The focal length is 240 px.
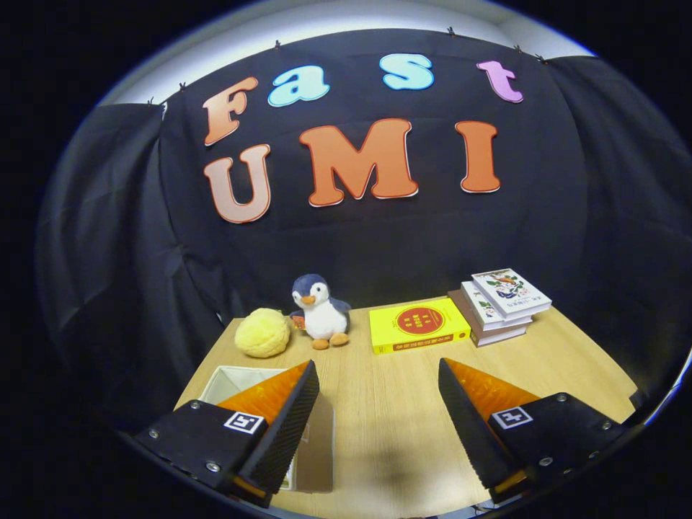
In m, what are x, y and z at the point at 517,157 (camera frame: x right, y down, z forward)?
(0.604, -0.442, 0.615)

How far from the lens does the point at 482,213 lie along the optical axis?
2.355ft

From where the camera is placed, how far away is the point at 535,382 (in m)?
0.314

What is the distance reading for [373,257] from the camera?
2.751 ft

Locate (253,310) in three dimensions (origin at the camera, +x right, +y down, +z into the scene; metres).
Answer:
(-0.454, 0.274, 1.062)

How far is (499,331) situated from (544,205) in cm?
61.5

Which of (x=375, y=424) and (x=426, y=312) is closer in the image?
(x=375, y=424)

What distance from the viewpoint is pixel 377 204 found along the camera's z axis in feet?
2.514

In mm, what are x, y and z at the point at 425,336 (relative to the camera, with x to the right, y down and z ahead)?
(197, 225, 542)

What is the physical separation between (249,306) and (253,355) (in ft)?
1.703

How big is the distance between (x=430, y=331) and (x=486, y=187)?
0.588 meters

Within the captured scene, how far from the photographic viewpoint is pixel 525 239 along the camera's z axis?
2.351 feet

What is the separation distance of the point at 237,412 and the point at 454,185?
2.730 feet

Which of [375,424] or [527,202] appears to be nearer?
[375,424]

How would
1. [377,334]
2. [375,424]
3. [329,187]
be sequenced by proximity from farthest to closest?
1. [329,187]
2. [377,334]
3. [375,424]

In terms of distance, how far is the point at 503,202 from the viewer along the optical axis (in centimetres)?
68.9

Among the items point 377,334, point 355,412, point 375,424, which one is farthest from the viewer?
point 377,334

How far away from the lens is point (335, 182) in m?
0.760

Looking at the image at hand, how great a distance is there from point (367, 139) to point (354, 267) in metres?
0.521

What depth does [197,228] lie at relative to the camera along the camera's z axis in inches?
36.09

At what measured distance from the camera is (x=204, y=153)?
2.585 feet

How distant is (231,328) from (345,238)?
0.620m

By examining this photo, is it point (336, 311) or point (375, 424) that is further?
point (336, 311)
